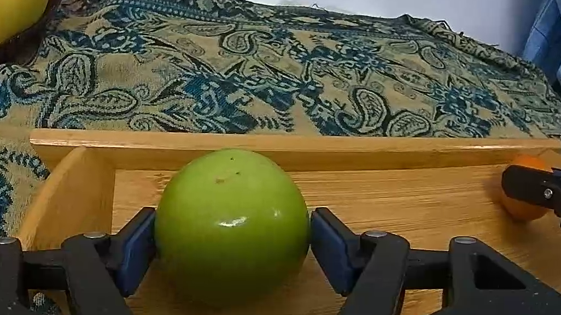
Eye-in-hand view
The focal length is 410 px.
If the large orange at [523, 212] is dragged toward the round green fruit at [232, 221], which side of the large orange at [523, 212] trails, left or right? Right.
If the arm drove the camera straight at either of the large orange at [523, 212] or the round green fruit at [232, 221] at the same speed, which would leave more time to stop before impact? The large orange.
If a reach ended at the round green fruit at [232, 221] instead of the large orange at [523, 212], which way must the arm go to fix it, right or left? Right.
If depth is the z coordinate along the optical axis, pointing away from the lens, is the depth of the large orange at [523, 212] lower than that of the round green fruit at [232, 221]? No.
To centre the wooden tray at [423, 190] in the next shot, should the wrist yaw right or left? Right.
